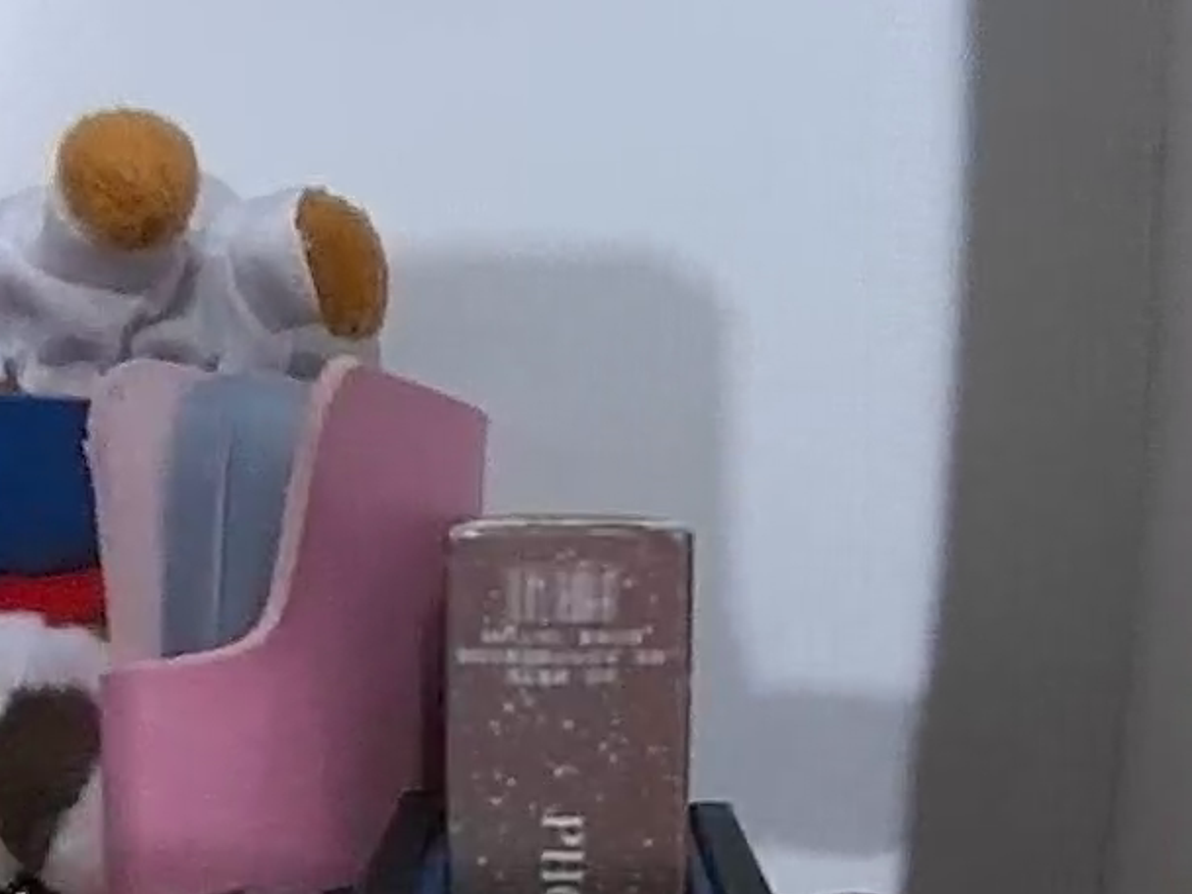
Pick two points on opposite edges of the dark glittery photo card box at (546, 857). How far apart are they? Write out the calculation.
True size: about 1.9 cm
Edge pixels: (449, 857), (688, 859)
Apparent size = sqrt((688 - 449)^2 + (859 - 857)^2) = 239 px
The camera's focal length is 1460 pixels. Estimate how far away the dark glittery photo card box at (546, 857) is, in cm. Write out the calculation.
Distance from the camera = focal length * true size / apparent size = 1460 * 1.9 / 239 = 11.6 cm
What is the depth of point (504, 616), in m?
0.115
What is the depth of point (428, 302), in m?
0.209
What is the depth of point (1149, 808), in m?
0.175
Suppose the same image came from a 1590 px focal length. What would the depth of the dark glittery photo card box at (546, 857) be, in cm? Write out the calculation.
Distance from the camera = focal length * true size / apparent size = 1590 * 1.9 / 239 = 12.6 cm
